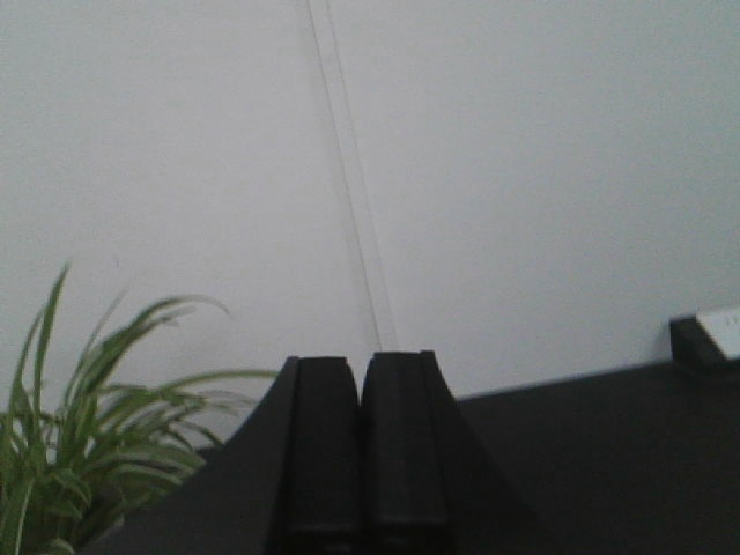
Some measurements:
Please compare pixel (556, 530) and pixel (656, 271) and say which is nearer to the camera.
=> pixel (556, 530)
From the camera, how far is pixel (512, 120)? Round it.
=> 83 cm
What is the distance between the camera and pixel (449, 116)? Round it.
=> 83 cm
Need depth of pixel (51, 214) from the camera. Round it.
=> 83 cm
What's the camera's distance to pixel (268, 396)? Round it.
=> 10 cm
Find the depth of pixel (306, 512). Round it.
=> 8 cm
